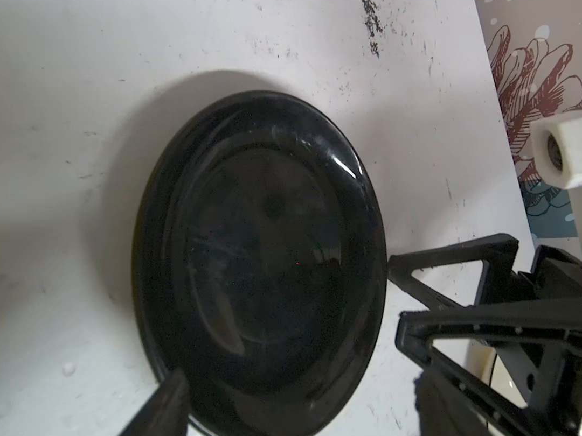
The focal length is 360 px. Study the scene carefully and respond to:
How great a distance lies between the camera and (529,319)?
145 millimetres

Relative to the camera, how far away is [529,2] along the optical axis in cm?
46.7

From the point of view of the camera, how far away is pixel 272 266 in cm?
17.8

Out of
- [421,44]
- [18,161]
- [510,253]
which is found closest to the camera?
[18,161]

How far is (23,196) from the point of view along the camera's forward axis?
12.1 centimetres

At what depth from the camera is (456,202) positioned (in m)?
0.348

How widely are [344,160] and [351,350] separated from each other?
3.66 inches

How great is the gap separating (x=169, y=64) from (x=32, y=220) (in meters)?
0.079

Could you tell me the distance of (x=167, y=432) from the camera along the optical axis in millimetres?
84

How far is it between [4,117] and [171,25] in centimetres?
7.6

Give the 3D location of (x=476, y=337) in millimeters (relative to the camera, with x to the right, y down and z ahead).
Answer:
(77, 45, 154)

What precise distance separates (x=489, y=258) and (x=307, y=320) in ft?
0.392

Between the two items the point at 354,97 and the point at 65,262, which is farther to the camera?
the point at 354,97

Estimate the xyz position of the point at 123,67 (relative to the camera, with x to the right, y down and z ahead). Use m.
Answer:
(-0.068, -0.058, 0.144)

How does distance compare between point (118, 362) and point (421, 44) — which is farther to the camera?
point (421, 44)

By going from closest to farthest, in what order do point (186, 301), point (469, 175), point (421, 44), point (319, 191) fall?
point (186, 301)
point (319, 191)
point (421, 44)
point (469, 175)

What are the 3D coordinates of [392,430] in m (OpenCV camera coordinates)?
(0.064, 0.124, 0.242)

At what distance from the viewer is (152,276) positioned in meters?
0.139

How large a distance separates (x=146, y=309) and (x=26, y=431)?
45mm

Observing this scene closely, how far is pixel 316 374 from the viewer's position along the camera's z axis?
0.183 meters

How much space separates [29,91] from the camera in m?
0.123

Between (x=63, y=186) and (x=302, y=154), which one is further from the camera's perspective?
(x=302, y=154)

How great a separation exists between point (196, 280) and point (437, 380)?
9.8 centimetres
